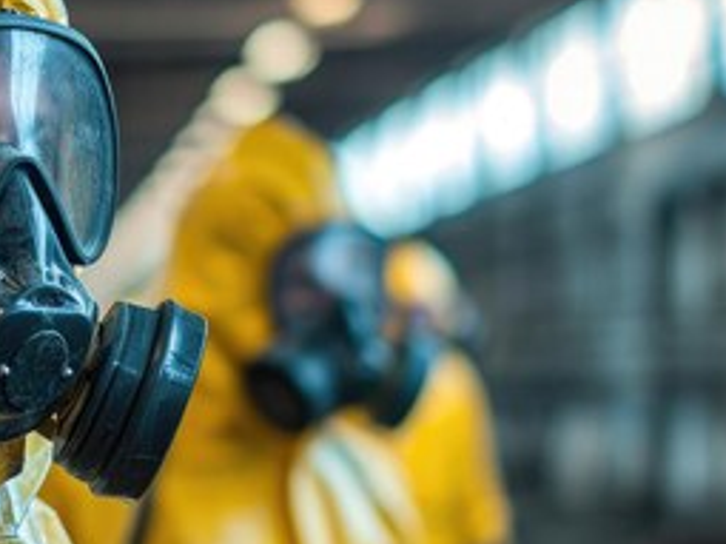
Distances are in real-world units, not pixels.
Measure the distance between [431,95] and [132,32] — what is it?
703 centimetres

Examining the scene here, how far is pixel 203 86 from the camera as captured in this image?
18.7 m

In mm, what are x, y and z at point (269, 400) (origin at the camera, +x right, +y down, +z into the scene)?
(-186, 254, 3898)

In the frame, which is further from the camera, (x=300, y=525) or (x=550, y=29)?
(x=550, y=29)

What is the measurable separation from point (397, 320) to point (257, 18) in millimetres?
9828

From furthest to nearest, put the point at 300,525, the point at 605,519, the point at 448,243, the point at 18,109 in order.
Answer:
the point at 448,243
the point at 605,519
the point at 300,525
the point at 18,109

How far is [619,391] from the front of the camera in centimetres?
1410

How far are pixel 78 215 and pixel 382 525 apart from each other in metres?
2.24

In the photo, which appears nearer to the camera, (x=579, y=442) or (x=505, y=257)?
(x=579, y=442)

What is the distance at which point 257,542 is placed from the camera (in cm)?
370

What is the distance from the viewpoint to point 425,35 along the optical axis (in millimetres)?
16540

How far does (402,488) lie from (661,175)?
902 cm

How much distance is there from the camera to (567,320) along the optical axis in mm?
16172

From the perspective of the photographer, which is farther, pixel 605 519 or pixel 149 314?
pixel 605 519

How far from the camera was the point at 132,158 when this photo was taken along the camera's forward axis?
26.3 m

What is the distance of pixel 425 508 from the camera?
526 cm

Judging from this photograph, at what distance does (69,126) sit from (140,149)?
2330cm

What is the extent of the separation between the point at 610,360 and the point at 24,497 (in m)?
12.8

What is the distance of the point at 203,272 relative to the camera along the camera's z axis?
13.4 ft

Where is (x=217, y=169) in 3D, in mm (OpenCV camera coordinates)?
(-313, -221, 4237)

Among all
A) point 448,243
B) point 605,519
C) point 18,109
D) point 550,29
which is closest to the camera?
point 18,109

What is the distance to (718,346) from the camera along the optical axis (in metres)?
11.9

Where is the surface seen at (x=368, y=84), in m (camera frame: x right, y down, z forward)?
(0.06, -1.94, 20.36)
